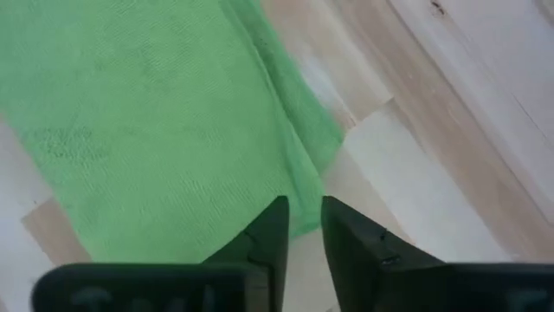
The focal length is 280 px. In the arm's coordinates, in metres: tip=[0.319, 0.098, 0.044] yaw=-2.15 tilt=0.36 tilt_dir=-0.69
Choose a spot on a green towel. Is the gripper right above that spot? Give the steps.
Green towel: at (174, 126)
Going straight down, the gripper lands at: (291, 188)
Error right in the image ~ -0.068 m
Error up in the image ~ 0.037 m
Image right, in the arm's axes = (cos(yaw), sin(yaw)) = (cos(-2.15), sin(-2.15)) = (-0.547, -0.837)
Image up, in the arm's axes = (-sin(yaw), cos(yaw)) = (0.837, -0.547)
Move = error right * image right + error up * image up = -0.068 * (-0.547, -0.837) + 0.037 * (0.837, -0.547) = (0.068, 0.037) m
New position = tip + move = (0.319, 0.098) + (0.068, 0.037) = (0.387, 0.135) m
Distance to move = sqrt(0.068**2 + 0.037**2) = 0.077 m
Lined up (within 0.02 m)? 0.077 >= 0.02, so no
